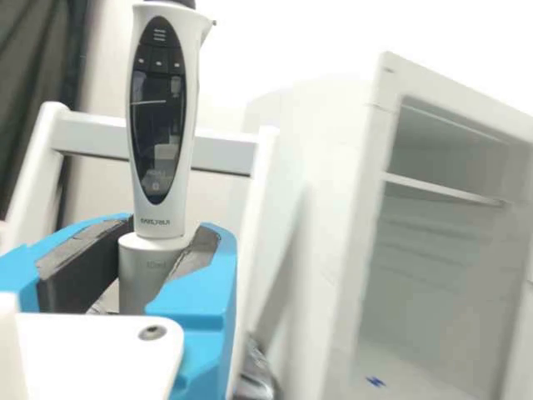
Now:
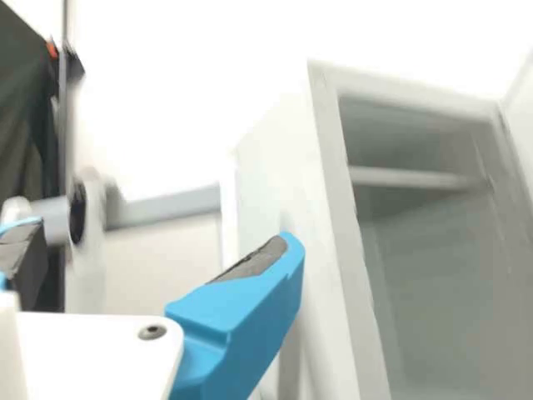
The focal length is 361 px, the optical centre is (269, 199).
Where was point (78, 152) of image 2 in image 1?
[97, 33]
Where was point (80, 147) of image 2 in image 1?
[99, 28]
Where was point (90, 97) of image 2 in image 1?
out of view
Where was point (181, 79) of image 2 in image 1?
out of view
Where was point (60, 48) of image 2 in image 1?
out of view
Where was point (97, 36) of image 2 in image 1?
out of view
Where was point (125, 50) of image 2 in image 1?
out of view
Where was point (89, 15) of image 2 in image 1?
out of view
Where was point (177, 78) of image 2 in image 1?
out of view
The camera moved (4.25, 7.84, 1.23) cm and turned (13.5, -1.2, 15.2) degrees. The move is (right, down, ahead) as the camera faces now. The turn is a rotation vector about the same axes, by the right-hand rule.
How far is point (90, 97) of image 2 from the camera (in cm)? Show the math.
Match in image 1: out of view, so can't triangulate
Estimated depth: about 127.0 cm
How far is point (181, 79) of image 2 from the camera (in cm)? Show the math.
Match in image 1: out of view, so can't triangulate
Estimated depth: about 100.0 cm
